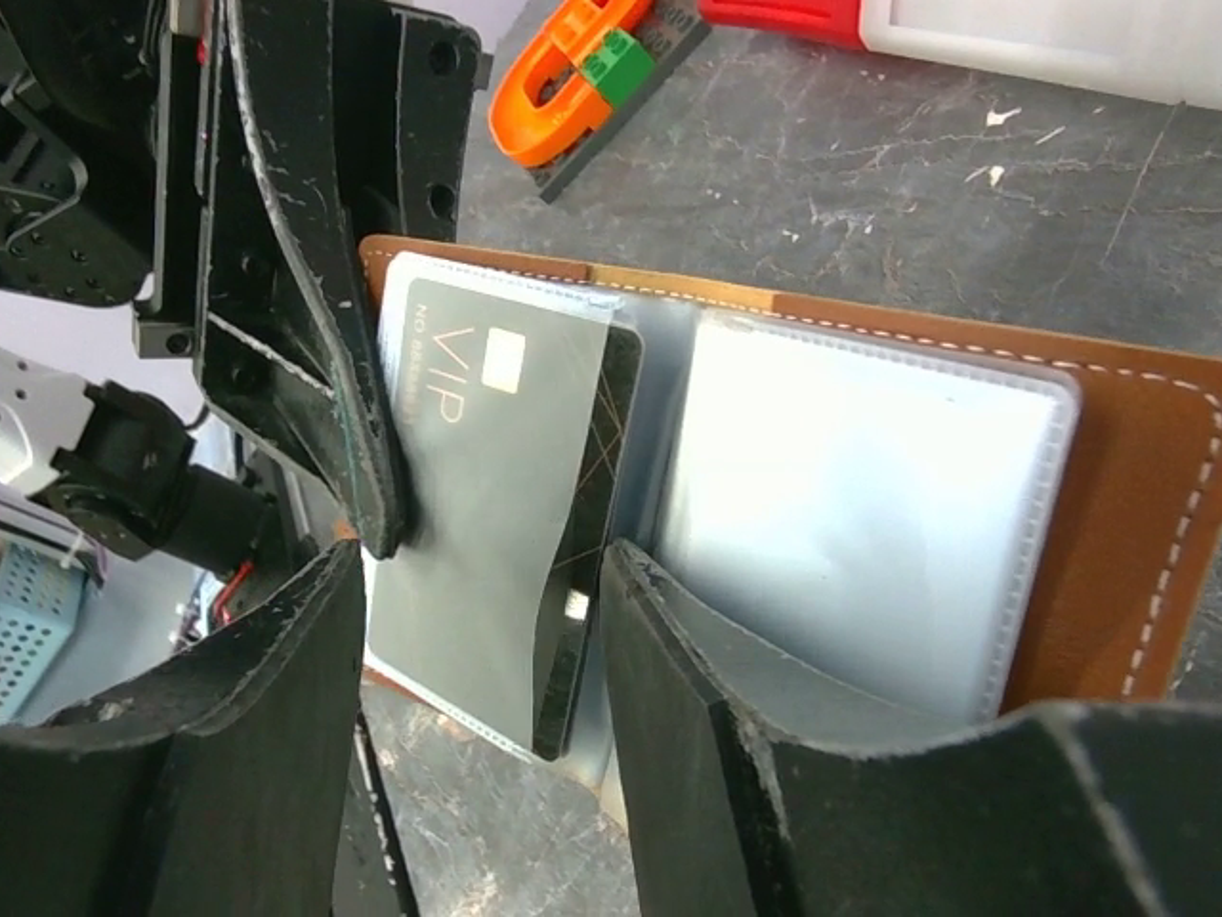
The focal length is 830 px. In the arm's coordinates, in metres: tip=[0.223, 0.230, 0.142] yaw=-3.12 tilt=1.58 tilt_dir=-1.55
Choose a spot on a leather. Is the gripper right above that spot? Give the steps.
Leather: pixel (1177, 405)
Going straight down, the gripper lands at: (515, 572)
Offset right in the picture ≈ 0.099 m
Offset up in the picture ≈ -0.015 m (measured in the arm's xy plane; from this camera angle, the point appears above the landing spot)
Picture right, in the arm's axes = (cos(yaw), sin(yaw)) = (cos(-3.12), sin(-3.12)) = (-1.000, -0.022)
Picture up, in the arm's axes = (-sin(yaw), cos(yaw)) = (0.022, -1.000)
Move = offset right × picture right + offset up × picture up = 0.099 × (-1.000, -0.022) + (-0.015) × (0.022, -1.000) = (-0.099, 0.013) m
Target = tip + move = (0.223, 0.230) + (-0.099, 0.013) = (0.124, 0.243) m
Length of the move = √((-0.099)² + 0.013²) = 0.100 m
Lined up (within 0.02 m)? 0.100 ≥ 0.02, so no
